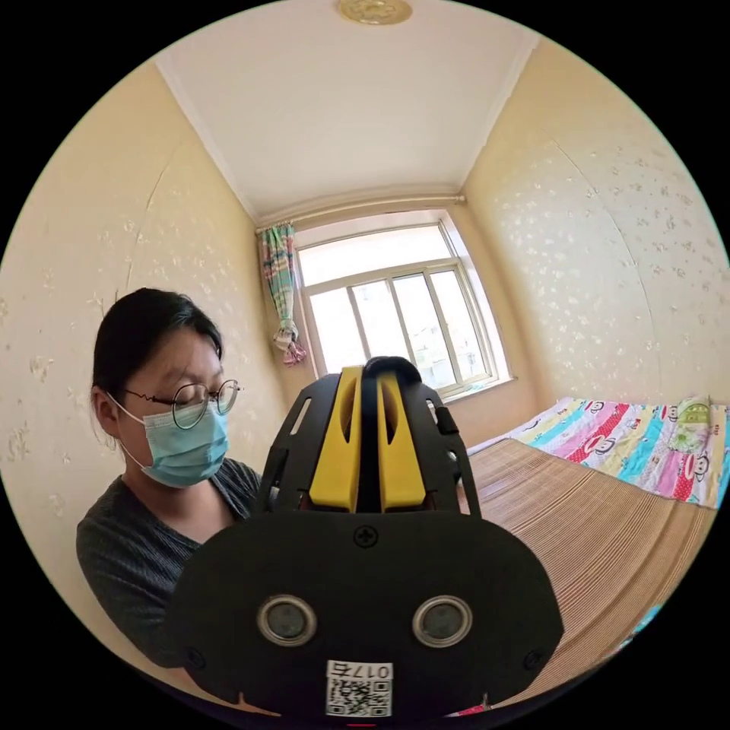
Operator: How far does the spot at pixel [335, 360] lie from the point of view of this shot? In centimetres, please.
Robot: 210.0 cm
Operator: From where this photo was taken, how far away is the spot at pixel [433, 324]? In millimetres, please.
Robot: 2150 mm
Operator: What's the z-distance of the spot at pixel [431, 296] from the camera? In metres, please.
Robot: 2.159 m
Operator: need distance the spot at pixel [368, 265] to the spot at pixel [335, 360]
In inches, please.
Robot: 44.1 in
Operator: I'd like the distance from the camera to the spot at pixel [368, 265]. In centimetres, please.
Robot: 217.2 cm
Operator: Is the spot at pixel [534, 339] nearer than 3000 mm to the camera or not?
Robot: Yep
